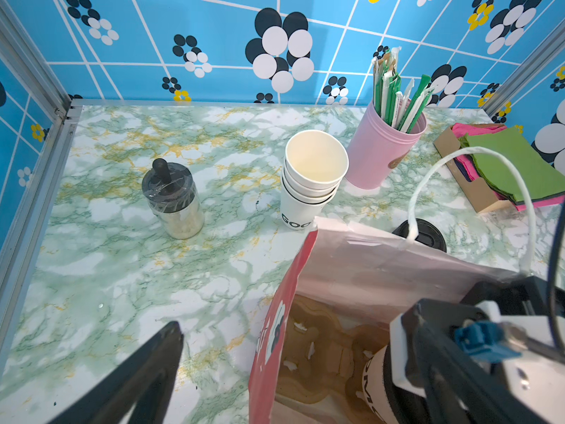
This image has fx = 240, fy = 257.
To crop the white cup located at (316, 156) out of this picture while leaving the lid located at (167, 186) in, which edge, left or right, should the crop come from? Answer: Right.
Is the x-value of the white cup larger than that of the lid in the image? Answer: Yes.
